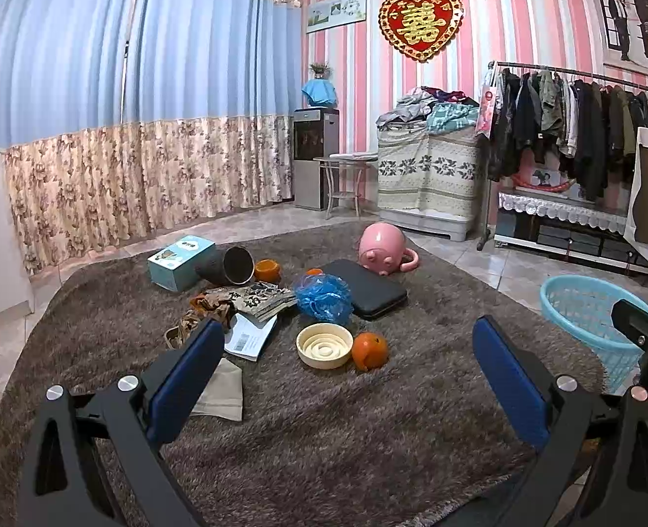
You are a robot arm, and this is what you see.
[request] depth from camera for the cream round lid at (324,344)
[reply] 329 mm.
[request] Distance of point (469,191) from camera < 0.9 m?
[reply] No.
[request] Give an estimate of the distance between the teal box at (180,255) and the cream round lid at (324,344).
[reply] 287 mm.
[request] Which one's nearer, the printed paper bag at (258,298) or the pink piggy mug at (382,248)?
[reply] The printed paper bag.
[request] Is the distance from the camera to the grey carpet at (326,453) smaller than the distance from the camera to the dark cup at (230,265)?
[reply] Yes.
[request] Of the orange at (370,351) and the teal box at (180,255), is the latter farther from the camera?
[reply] Yes.
